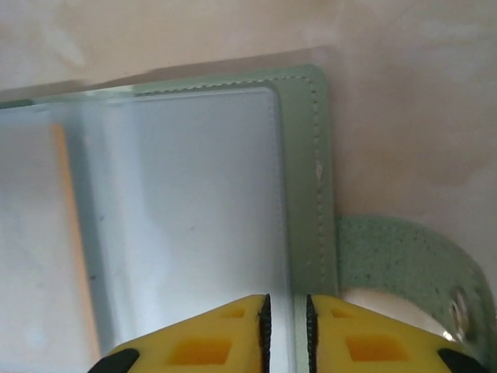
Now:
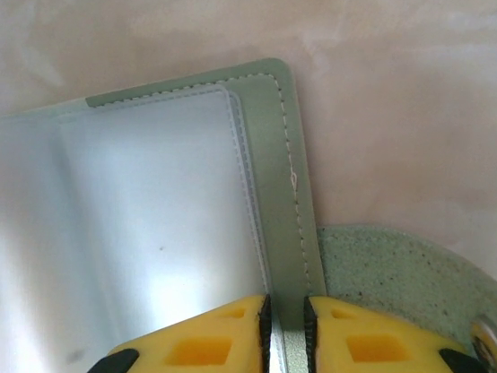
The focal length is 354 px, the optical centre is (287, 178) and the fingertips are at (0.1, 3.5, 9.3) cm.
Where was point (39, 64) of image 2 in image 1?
[63, 43]
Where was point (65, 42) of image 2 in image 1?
[91, 25]
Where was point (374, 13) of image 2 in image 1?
[366, 18]
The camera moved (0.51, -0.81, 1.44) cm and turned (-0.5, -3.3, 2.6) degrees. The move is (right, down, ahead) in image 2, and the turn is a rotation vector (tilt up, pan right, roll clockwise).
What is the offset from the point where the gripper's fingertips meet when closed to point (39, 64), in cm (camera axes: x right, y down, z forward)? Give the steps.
Match in image 1: (63, 43)
Lens distortion: small
Corrected for the turn = (63, 43) rotated by (0.5, 3.3, -2.6) degrees = (84, 54)
Disparity in x = 84 - 39 = 45 px
Pixels from centre = 84 - 287 = -203 px
Depth = (focal length · move right - pixels from centre · move ahead) / disparity = (354 · 0.51 - (-203) · 1.44) / 45 = (180.54 - (-292.32)) / 45 = 472.86 / 45 = 10.5 cm
Right of the camera ≈ -7.5 cm
Down from the camera ≈ -3.5 cm
From the fingertips = (right, down, depth) - fingertips = (-7.5, -3.5, 10.5) - (0.1, 3.5, 9.3) = (-7.6, -7.0, 1.2) cm
If I closed now, would that point be between the fingertips? no
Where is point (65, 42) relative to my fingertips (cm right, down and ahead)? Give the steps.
Match in image 1: (91, 25)
Lens distortion: small
Corrected for the turn = (91, 25) rotated by (0.5, 3.3, -2.6) degrees = (110, 34)
Disparity in x = 110 - 65 = 45 px
Pixels from centre = 110 - 287 = -177 px
Depth = (focal length · move right - pixels from centre · move ahead) / disparity = (354 · 0.51 - (-177) · 1.44) / 45 = (180.54 - (-254.88)) / 45 = 435.42 / 45 = 9.7 cm
Right of the camera = (x - centre x) · depth / focal length = (65 - 287) · 9.7 / 354 = -6.1 cm
Down from the camera = (y - centre y) · depth / focal length = (42 - 178) · 9.7 / 354 = -3.7 cm
From the fingertips = (right, down, depth) - fingertips = (-6.1, -3.7, 9.7) - (0.1, 3.5, 9.3) = (-6.2, -7.2, 0.4) cm
If I closed now, would that point be between the fingertips? no
